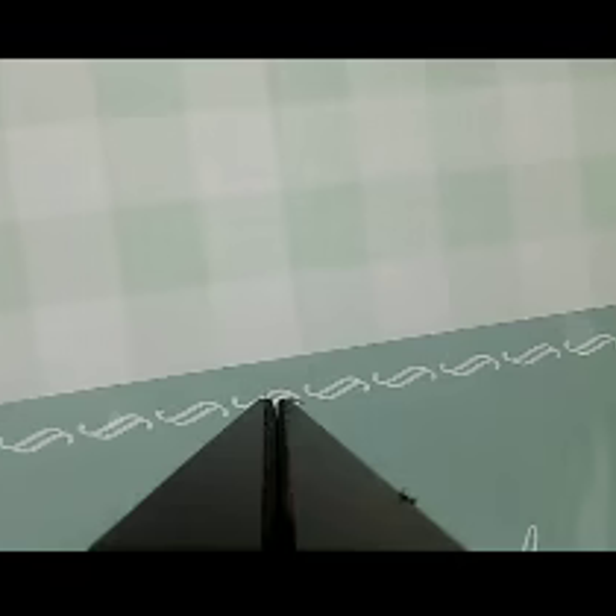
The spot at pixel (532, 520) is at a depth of 37 centimetres.
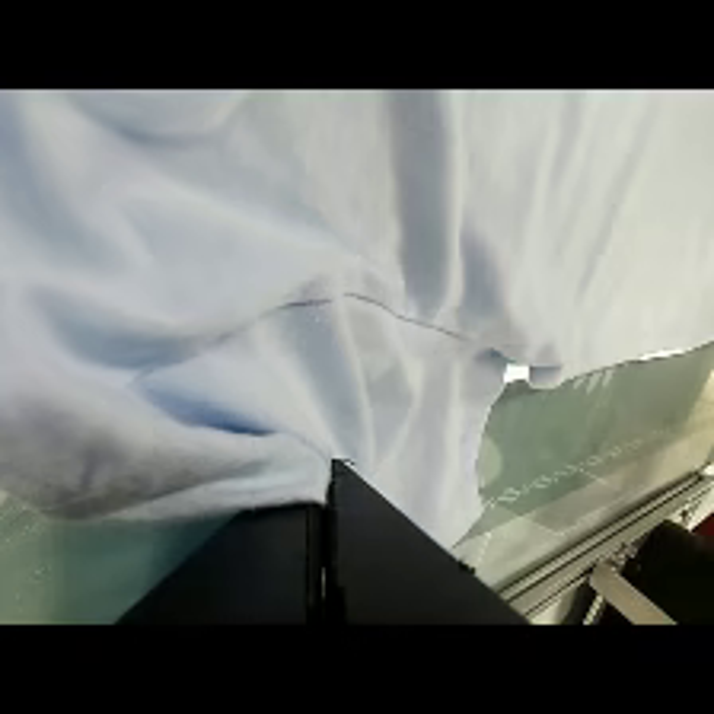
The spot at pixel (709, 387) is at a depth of 58 centimetres.
